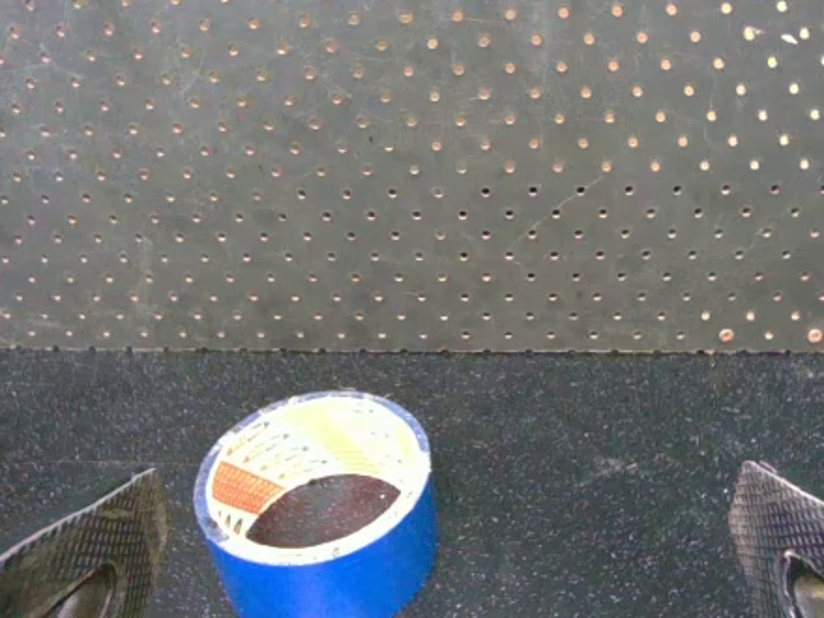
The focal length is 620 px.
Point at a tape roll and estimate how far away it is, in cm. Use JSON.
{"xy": [313, 484], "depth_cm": 29.6}
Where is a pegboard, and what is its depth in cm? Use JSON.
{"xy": [630, 147], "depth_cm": 31.5}
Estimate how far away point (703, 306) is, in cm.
35.1
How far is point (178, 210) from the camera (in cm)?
35.4
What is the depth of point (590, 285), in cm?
35.1
